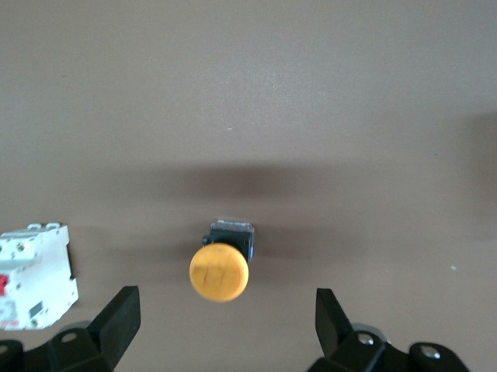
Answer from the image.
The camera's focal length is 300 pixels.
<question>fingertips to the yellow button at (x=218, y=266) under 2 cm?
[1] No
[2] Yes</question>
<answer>[1] No</answer>
